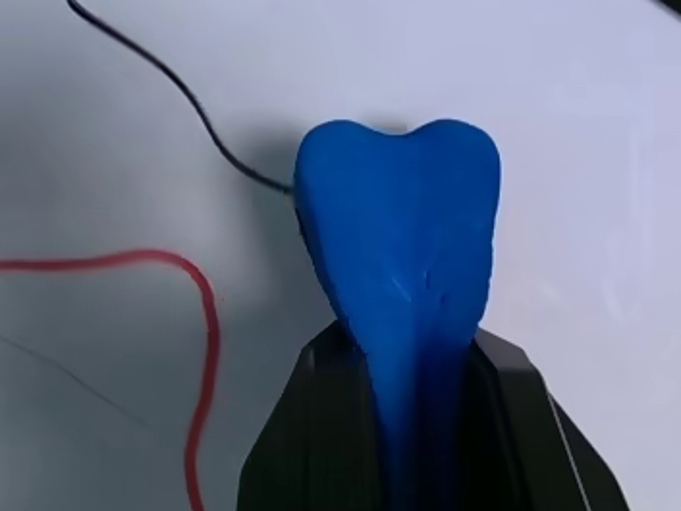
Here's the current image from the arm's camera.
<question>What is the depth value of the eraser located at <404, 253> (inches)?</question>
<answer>about 4.6 in</answer>
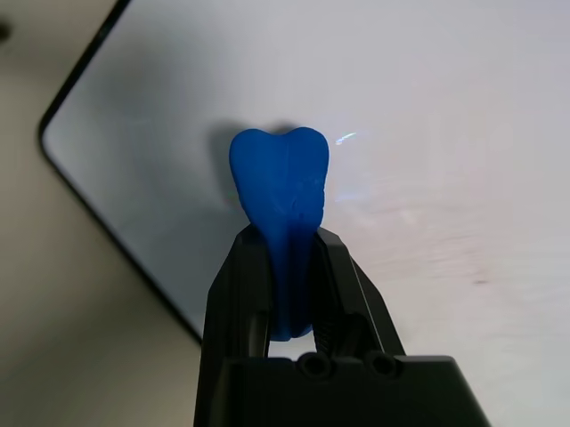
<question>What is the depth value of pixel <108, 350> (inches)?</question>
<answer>about 6.2 in</answer>
